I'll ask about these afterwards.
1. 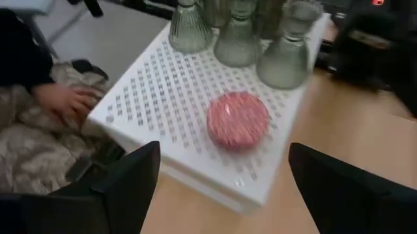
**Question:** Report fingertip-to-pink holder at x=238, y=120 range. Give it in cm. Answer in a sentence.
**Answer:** Distance from the claw tips to the pink holder at x=238, y=120 is estimated at 9.9 cm.

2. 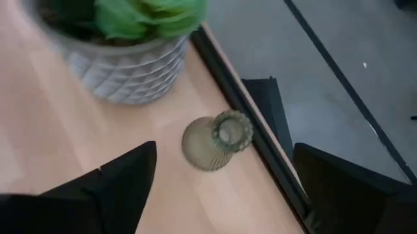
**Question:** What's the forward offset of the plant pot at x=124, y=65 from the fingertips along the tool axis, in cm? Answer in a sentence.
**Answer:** The approach-axis offset between the TCP and the plant pot at x=124, y=65 is 6.6 cm.

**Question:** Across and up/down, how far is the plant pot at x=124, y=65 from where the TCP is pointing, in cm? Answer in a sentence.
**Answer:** The planar move that aligns the end effector with the plant pot at x=124, y=65 is 7.3 cm to the left and 3.6 cm up.

